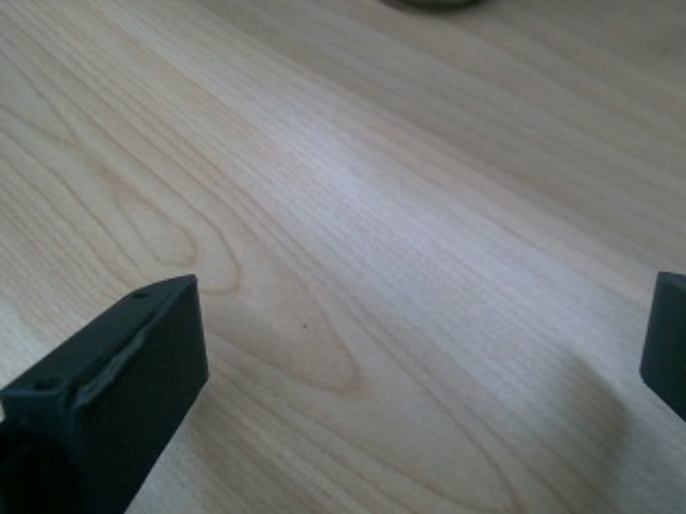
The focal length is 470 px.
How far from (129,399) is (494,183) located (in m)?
0.131

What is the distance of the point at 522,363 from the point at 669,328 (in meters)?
0.050

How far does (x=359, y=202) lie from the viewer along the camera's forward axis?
0.156m

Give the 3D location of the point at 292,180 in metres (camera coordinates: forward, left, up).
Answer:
(0.161, 0.017, 0.026)

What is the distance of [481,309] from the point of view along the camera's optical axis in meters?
0.137

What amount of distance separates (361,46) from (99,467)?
0.589 ft

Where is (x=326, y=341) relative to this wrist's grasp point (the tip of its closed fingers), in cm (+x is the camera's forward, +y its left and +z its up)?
(2.2, 2.2, -1.8)

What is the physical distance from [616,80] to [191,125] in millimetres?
170

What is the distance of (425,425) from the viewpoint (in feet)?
0.398

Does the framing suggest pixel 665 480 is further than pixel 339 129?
No

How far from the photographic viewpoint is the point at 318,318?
0.137m

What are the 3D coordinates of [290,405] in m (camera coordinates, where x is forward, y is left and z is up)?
(0.125, 0.014, -0.040)

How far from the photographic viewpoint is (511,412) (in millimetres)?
122

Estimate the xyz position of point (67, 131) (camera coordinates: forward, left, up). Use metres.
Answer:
(0.173, 0.098, 0.045)

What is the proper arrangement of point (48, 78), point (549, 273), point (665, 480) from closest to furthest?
point (665, 480) → point (549, 273) → point (48, 78)

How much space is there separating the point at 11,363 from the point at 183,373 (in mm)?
76

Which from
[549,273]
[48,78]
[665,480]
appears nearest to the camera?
[665,480]

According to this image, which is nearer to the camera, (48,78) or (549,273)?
(549,273)

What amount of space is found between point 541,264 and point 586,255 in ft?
0.052

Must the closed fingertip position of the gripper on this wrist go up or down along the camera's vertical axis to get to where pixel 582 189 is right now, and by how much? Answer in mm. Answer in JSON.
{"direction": "up", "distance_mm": 30}

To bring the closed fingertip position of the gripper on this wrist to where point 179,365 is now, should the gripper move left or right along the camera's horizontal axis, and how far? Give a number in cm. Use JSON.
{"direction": "left", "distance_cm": 4.7}

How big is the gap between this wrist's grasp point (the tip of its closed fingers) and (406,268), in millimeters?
33

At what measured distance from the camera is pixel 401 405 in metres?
0.124

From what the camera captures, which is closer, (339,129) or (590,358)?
(590,358)

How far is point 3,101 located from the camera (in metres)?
0.181

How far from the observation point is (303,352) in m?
0.132

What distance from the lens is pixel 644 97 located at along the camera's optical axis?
0.587ft
